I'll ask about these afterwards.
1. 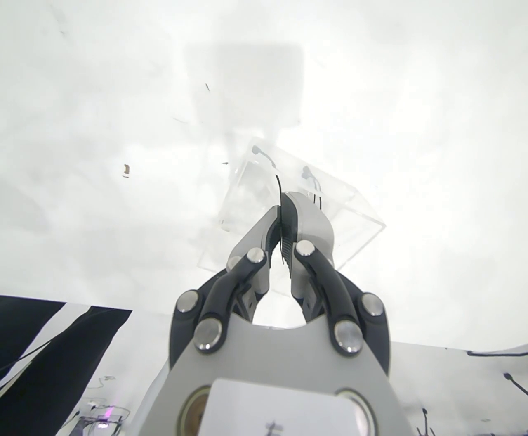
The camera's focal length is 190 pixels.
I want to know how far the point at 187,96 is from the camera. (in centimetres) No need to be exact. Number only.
11

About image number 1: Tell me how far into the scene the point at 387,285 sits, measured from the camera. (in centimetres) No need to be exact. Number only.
20

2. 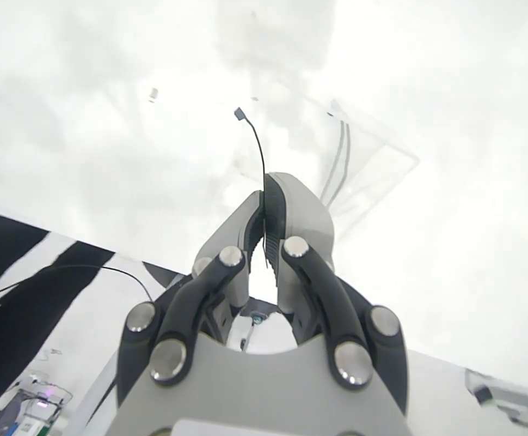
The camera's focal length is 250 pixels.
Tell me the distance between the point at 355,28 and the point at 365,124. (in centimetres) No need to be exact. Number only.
6

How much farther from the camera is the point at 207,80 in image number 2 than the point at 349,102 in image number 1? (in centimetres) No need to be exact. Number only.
5

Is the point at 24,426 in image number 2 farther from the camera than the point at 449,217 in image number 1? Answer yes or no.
Yes

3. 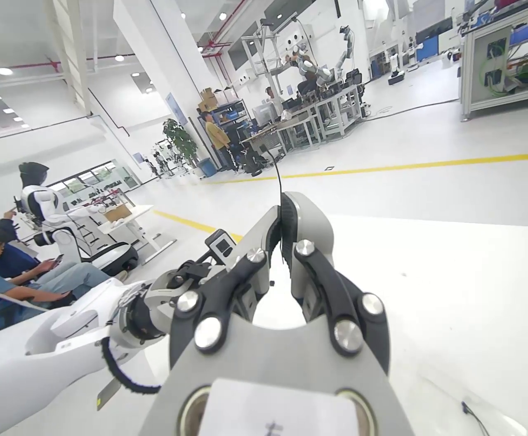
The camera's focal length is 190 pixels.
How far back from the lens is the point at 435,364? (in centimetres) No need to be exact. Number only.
25

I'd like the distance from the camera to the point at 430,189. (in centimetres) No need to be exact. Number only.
158

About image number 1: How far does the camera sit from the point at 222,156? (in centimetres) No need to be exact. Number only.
13

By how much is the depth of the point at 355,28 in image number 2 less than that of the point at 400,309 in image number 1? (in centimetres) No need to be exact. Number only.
10

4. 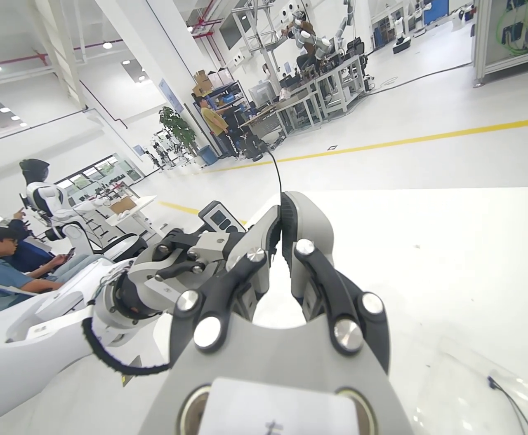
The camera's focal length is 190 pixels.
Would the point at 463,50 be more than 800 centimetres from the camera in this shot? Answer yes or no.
No

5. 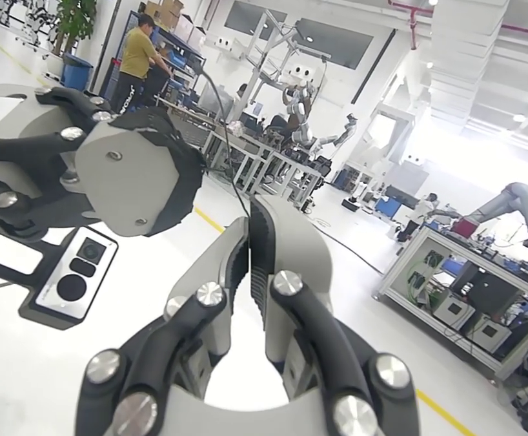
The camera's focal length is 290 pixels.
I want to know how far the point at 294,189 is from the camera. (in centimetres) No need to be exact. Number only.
474

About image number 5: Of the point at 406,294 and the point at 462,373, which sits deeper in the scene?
point at 406,294

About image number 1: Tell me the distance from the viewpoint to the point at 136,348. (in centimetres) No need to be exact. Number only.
159

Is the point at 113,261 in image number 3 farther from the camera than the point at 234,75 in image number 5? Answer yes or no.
No

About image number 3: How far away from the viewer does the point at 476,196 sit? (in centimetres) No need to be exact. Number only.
132

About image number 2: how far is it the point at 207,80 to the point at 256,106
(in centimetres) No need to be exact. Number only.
4

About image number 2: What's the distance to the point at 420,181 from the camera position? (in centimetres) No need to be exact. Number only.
18

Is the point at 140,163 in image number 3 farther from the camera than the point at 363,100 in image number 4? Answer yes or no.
Yes

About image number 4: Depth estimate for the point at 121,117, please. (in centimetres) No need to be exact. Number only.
563

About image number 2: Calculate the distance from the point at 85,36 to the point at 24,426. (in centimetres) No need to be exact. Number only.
303

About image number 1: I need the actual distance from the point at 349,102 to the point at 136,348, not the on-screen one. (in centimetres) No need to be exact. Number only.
235

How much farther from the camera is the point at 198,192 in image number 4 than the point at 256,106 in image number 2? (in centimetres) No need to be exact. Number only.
368

